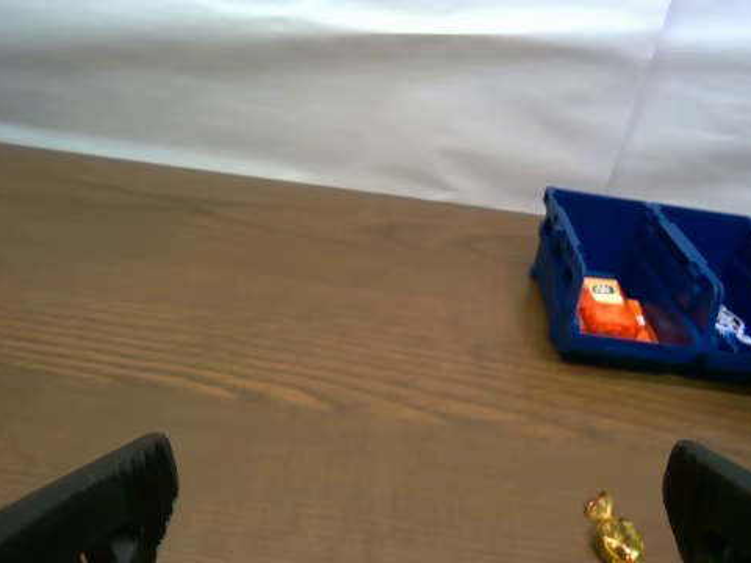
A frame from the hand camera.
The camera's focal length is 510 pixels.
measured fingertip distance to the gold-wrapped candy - 21.6 centimeters.
